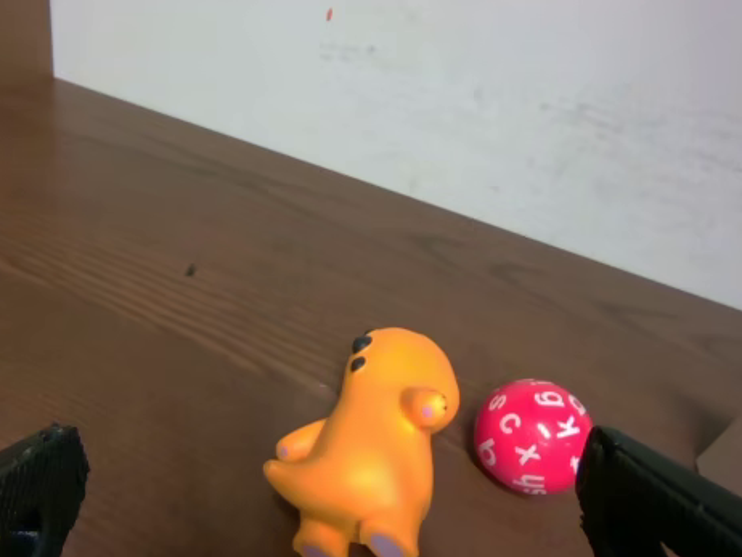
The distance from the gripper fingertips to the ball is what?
22.5 cm, roughly.
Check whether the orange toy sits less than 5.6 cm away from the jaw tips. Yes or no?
No
